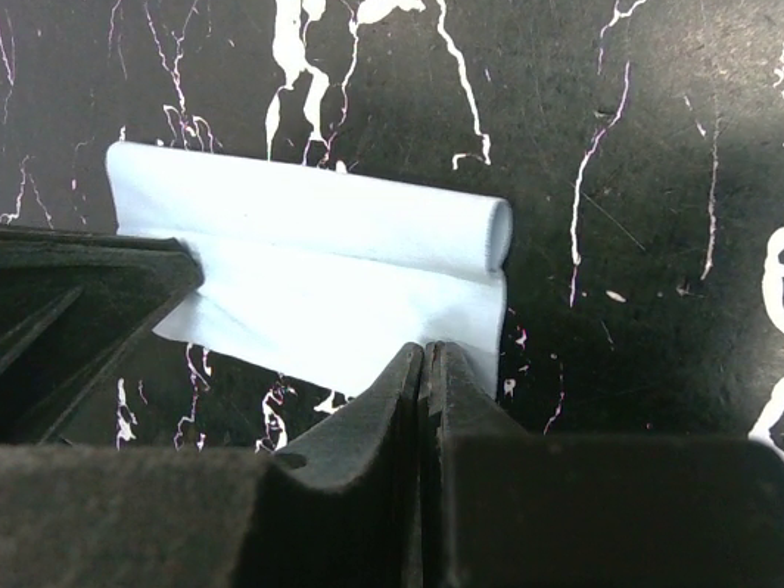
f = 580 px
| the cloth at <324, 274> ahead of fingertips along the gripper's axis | 0.026 m |
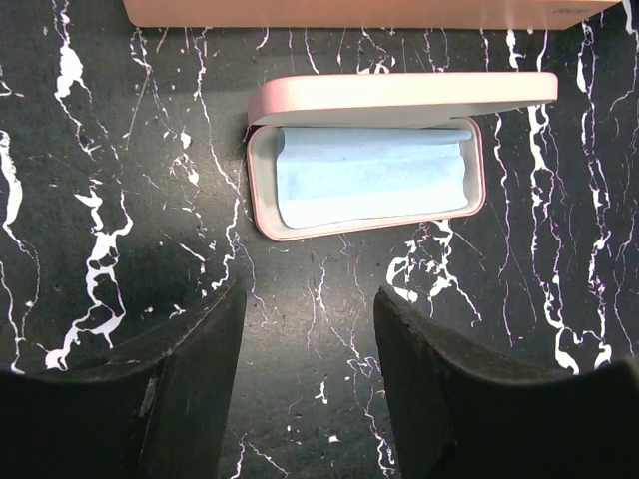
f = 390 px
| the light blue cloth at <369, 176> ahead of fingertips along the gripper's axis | 0.119 m |
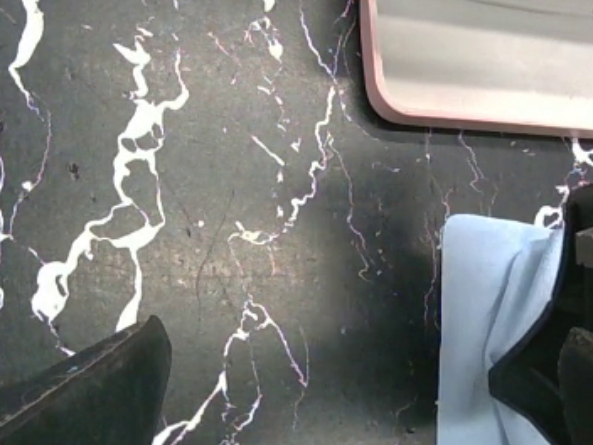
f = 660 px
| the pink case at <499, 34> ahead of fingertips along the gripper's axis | 0.207 m |
